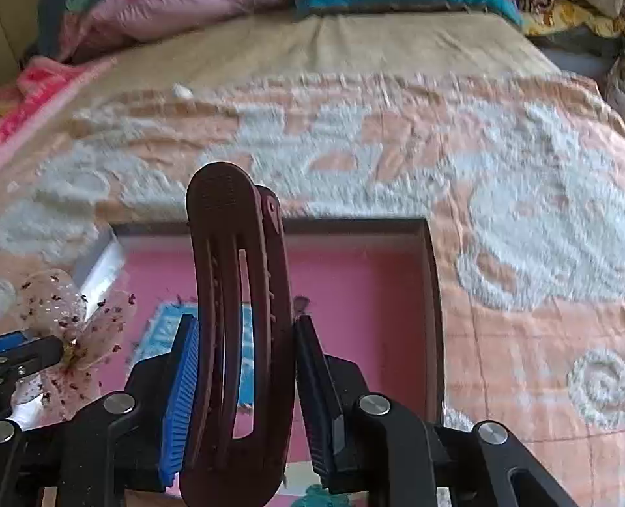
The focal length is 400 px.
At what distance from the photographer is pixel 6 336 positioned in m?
0.19

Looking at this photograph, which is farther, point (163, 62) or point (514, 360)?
point (163, 62)

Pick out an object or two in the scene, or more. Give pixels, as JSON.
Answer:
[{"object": "maroon hair clip", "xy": [236, 323]}]

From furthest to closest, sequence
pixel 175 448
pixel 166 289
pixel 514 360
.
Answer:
pixel 166 289 > pixel 514 360 > pixel 175 448

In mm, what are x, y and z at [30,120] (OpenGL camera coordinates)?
(-655, 314, -732)

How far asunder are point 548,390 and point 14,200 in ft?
2.31

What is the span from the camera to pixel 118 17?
0.98 m

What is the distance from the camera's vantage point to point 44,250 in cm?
40.0

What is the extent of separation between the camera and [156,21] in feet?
3.36

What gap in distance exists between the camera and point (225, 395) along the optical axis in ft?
0.36

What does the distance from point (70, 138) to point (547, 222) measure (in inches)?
29.83

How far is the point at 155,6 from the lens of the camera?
0.99 m

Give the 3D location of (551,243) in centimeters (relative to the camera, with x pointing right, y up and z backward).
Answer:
(22.3, 0.6, -32.3)

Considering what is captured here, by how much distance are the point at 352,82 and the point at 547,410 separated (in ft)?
1.75

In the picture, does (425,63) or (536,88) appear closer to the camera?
(536,88)

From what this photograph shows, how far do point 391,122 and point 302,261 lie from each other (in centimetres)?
26.9

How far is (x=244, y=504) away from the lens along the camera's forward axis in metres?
0.10

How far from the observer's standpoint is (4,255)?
1.314 ft
